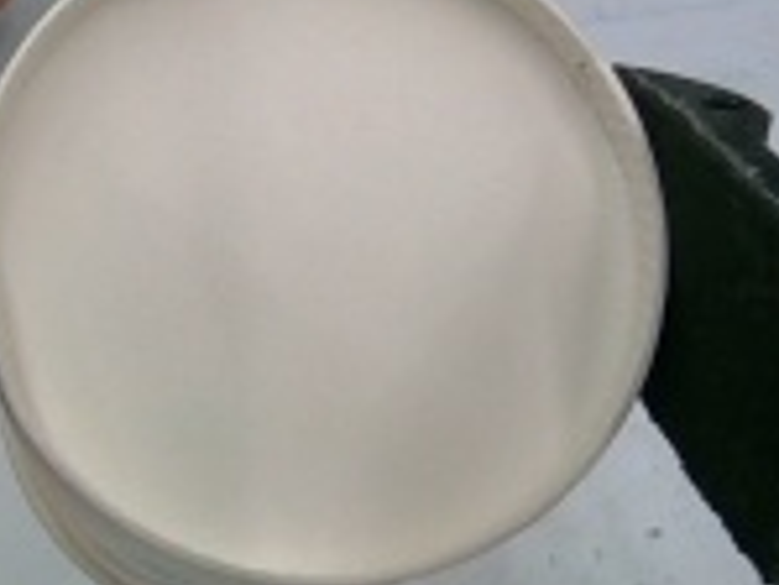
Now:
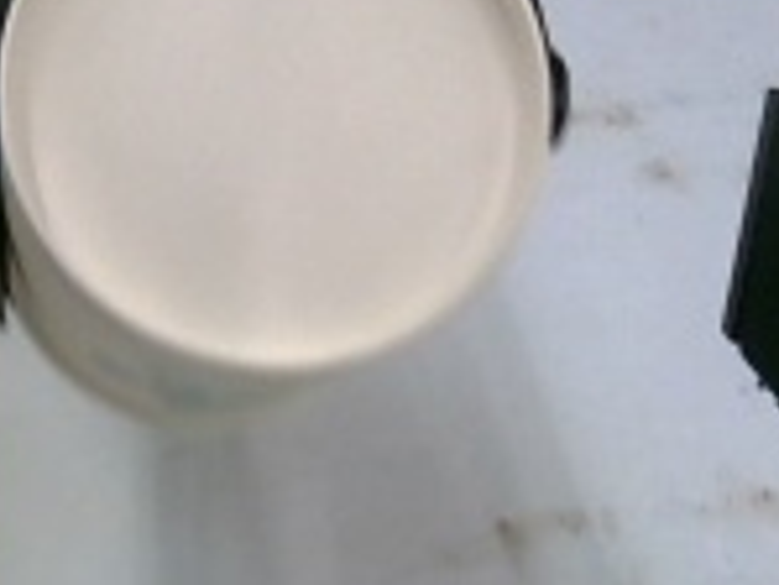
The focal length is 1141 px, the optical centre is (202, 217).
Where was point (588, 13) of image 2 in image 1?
out of view
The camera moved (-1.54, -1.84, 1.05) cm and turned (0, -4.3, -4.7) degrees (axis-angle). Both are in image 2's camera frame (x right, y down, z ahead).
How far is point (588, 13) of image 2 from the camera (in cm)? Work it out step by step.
In image 1: out of view, so can't triangulate
Depth by eye ≈ 49.3 cm
